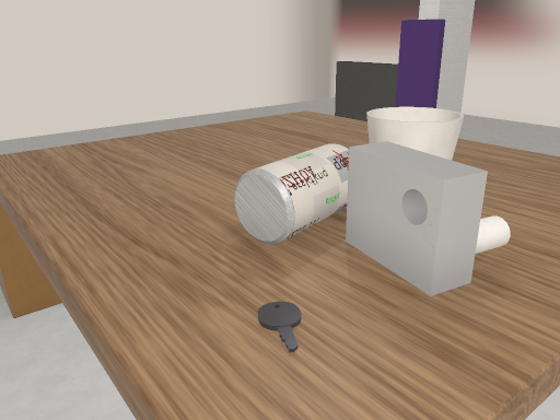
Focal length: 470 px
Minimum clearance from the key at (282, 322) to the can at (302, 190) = 82 millimeters
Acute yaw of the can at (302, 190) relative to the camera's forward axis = 39°
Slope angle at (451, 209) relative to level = 90°
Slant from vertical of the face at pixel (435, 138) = 8°
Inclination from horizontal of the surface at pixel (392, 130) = 82°
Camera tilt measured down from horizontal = 21°
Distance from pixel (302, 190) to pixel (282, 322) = 128 millimeters
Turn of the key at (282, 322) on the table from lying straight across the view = 79°
